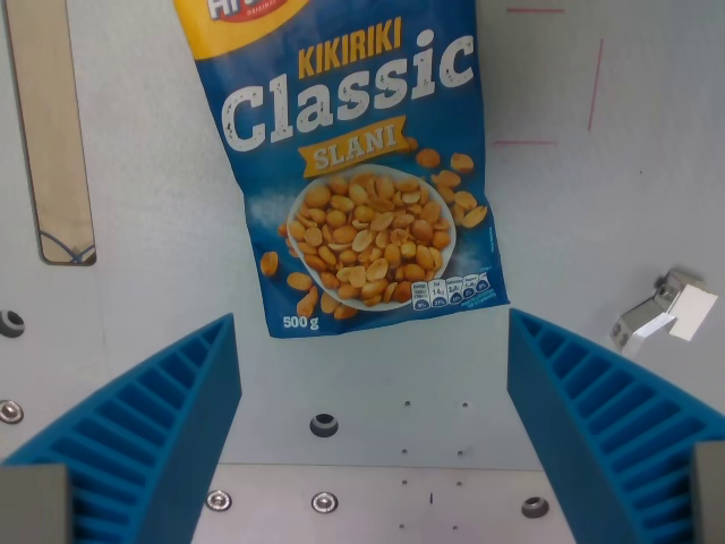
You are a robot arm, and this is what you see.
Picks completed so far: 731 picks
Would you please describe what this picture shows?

A blue and yellow bag of Kikiriki Classic peanuts lies on a pale grey surface between two blue ribbed gripper fingers, with a wooden strip at the left and a small metal piece at the right.

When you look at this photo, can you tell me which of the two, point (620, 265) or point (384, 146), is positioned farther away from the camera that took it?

point (620, 265)

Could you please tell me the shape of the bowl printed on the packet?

Round

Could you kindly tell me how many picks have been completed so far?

So far, 731 picks have been completed.

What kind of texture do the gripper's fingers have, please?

Ridged, with parallel ribs

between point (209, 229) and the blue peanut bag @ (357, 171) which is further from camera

point (209, 229)

